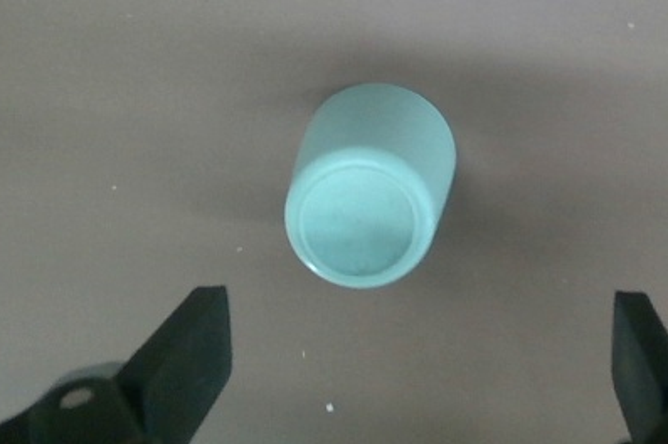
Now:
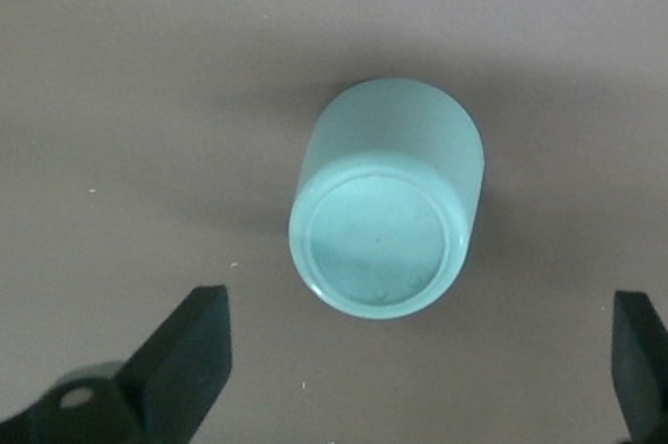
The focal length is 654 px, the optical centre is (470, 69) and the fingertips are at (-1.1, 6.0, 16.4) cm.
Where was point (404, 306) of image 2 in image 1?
[384, 276]
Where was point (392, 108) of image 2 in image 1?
[372, 110]
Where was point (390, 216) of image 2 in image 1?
[369, 201]
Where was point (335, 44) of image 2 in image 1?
[323, 55]
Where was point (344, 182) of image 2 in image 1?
[329, 173]
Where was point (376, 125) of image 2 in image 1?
[357, 125]
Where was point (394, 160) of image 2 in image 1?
[371, 155]
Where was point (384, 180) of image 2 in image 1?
[363, 172]
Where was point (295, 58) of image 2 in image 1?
[288, 67]
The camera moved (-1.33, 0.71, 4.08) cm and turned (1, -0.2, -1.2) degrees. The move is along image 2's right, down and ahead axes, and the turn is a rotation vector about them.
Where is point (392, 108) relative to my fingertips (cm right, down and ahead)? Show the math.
Same point in image 1: (372, 110)
Lens distortion: small
Corrected for the turn = (372, 110) rotated by (-1, 0.2, 1.2) degrees = (373, 119)
Shift in x = 373 - 392 = -19 px
Pixels from centre = 373 - 470 = -97 px
Depth = (focal length × move right - pixels from centre × move ahead) / shift = (654 × (-1.33) - (-97) × 4.08) / (-19) = (-869.82 - (-395.76)) / (-19) = -474.06 / (-19) = 25.0 cm
Right of the camera = (x - centre x) × depth / focal length = (392 - 470) × 25.0 / 654 = -3.0 cm
Down from the camera = (y - centre y) × depth / focal length = (108 - 69) × 25.0 / 654 = 1.5 cm
From the fingertips = (right, down, depth) - fingertips = (-3.0, 1.5, 25.0) - (-1.1, 6.0, 16.4) = (-1.9, -4.5, 8.6) cm
Between the fingers? no
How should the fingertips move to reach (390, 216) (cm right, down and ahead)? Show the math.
Same point in image 1: (369, 201)
Lens distortion: small
Corrected for the turn = (369, 201) rotated by (-1, 0.2, 1.2) degrees = (368, 211)
Shift in x = 368 - 390 = -22 px
Pixels from centre = 368 - 470 = -102 px
Depth = (focal length × move right - pixels from centre × move ahead) / shift = (654 × (-1.33) - (-102) × 4.08) / (-22) = (-869.82 - (-416.16)) / (-22) = -453.66 / (-22) = 20.6 cm
Right of the camera = (x - centre x) × depth / focal length = (390 - 470) × 20.6 / 654 = -2.5 cm
Down from the camera = (y - centre y) × depth / focal length = (216 - 69) × 20.6 / 654 = 4.6 cm
From the fingertips = (right, down, depth) - fingertips = (-2.5, 4.6, 20.6) - (-1.1, 6.0, 16.4) = (-1.4, -1.4, 4.2) cm
Between the fingers? no
